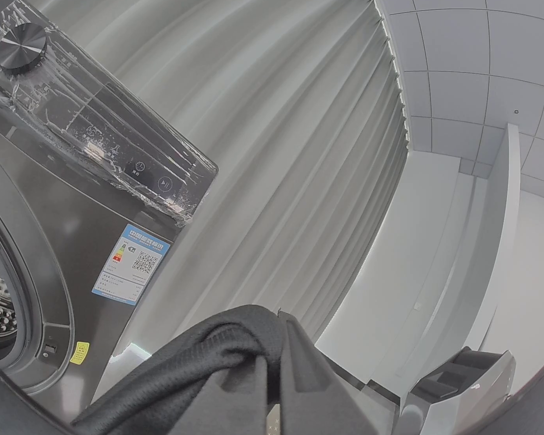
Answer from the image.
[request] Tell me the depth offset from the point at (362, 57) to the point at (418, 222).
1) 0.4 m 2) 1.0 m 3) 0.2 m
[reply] 2) 1.0 m
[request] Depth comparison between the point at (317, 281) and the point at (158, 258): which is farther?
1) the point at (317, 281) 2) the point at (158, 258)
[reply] 1) the point at (317, 281)
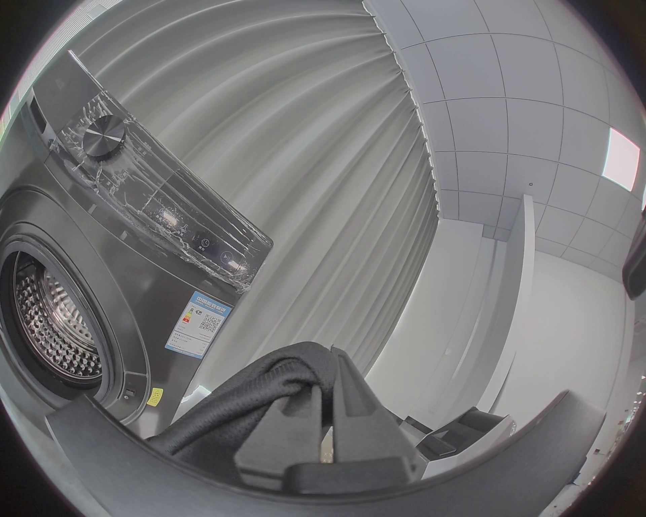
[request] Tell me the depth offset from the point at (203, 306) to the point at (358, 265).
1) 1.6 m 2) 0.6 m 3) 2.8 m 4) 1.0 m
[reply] 4) 1.0 m
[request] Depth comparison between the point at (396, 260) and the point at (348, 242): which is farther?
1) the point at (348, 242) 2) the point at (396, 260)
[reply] 2) the point at (396, 260)
